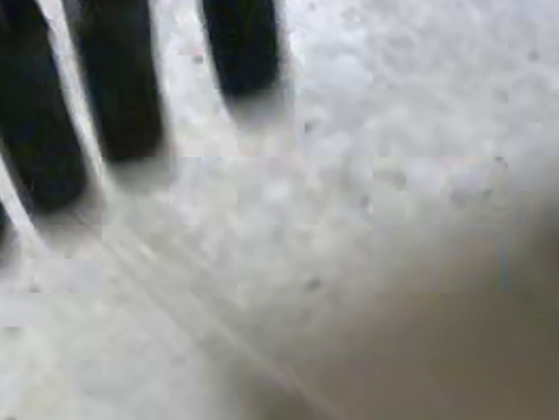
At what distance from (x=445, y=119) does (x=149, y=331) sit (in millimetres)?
273

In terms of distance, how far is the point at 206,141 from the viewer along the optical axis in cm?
61.2

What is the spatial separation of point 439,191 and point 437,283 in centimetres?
7.1

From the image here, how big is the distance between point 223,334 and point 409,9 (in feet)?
1.01

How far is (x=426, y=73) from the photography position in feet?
2.16

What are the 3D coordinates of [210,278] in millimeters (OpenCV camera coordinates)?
(-47, 47, 562)

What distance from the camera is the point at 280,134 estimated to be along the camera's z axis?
621 mm

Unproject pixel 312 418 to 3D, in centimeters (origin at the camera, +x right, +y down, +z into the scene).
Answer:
(2.1, 13.4, 52.2)

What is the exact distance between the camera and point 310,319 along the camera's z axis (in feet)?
1.82

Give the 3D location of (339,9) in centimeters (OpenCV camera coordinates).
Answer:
(4.6, -15.3, 68.0)

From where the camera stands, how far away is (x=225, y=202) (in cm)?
59.0

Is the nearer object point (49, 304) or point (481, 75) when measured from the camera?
point (49, 304)

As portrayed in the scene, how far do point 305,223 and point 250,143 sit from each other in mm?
74

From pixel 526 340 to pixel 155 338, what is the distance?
0.817ft

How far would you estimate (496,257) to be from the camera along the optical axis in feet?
1.94

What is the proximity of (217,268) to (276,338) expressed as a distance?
2.50 inches

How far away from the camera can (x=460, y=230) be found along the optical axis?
0.60m

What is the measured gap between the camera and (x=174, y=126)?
616 millimetres

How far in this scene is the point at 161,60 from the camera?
64.2 cm
